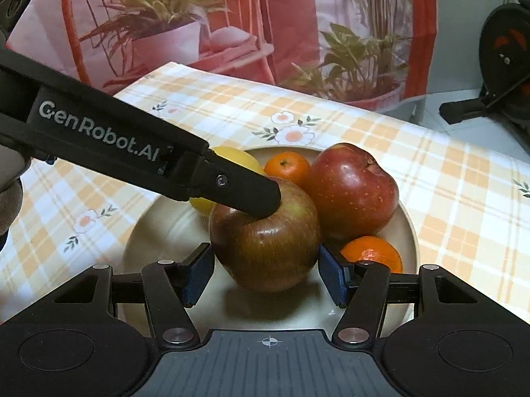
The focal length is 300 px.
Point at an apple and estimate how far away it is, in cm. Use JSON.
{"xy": [272, 253], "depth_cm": 12.1}
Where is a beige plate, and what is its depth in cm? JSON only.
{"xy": [170, 230], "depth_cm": 22.4}
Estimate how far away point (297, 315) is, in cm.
17.0
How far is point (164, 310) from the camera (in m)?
0.067
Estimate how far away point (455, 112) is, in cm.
102.9
